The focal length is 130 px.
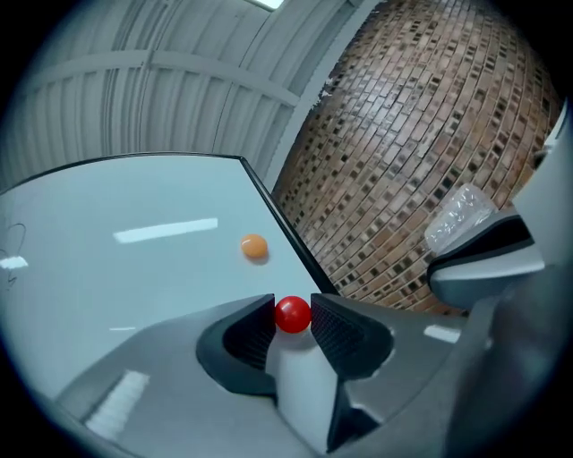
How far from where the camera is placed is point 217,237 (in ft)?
0.46

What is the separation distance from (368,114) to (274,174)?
987 mm

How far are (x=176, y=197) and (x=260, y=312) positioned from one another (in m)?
0.18

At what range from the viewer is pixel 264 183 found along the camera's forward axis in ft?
4.98

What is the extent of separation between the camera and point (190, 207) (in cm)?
15.3

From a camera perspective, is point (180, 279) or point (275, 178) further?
point (275, 178)

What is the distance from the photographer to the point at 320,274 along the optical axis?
0.506 feet

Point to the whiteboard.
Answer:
[135,269]

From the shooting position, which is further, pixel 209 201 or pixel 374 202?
pixel 374 202

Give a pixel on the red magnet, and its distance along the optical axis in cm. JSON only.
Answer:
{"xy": [293, 318], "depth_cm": 9.6}

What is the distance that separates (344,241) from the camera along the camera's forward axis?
31.78 inches

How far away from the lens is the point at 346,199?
2.547 feet

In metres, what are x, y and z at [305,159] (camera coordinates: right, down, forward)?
(0.130, -0.544, 1.001)

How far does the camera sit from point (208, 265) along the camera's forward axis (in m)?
0.11

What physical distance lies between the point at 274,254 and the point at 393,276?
2.410 ft

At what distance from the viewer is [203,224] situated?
0.14 m

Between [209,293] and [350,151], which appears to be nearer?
[209,293]

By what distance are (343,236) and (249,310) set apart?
0.83 meters

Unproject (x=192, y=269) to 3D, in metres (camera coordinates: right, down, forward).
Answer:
(-0.087, 0.038, 0.105)

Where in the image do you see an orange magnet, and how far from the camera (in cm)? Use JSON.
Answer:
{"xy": [255, 246], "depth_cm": 14.2}
